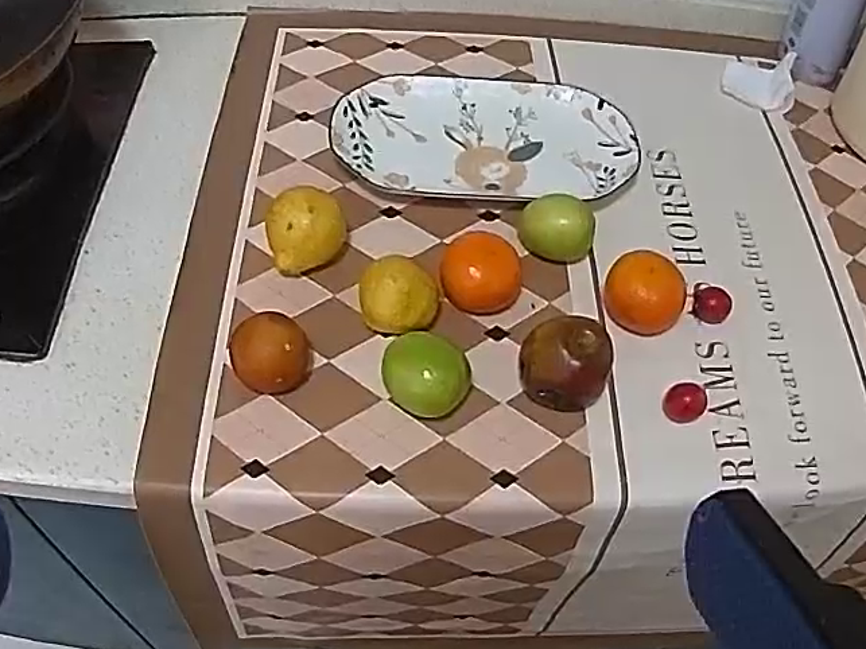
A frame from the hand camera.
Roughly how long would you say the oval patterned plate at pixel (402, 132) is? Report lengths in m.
around 0.276 metres

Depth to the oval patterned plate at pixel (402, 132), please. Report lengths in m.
around 0.739 metres

